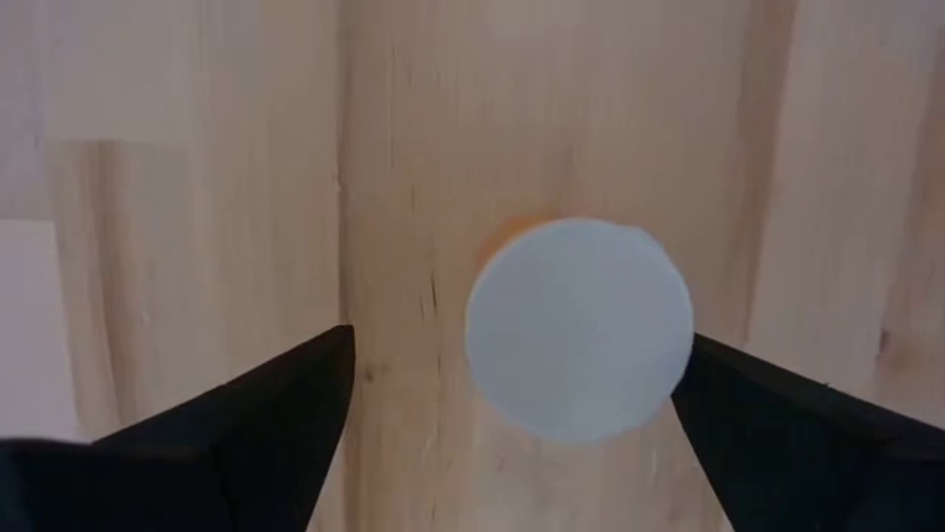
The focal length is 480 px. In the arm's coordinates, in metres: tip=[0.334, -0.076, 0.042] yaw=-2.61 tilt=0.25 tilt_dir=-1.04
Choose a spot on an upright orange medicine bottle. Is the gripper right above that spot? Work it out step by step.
Upright orange medicine bottle: at (581, 328)
Spot straight below the gripper: (519, 354)
Error right in the image ≈ 0.011 m
Error up in the image ≈ 0.009 m
Image right, in the arm's axes = (cos(yaw), sin(yaw)) = (cos(-2.61), sin(-2.61)) = (-0.862, -0.507)
Image up, in the arm's axes = (-sin(yaw), cos(yaw)) = (0.507, -0.862)
Move = error right · image right + error up · image up = 0.011 · (-0.862, -0.507) + 0.009 · (0.507, -0.862) = (-0.005, -0.013) m
New position = tip + move = (0.334, -0.076) + (-0.005, -0.013) = (0.329, -0.089) m
Length of the move = √((-0.005)² + (-0.013)²) = 0.014 m
Lined up (within 0.02 m)? 0.014 < 0.02, so yes
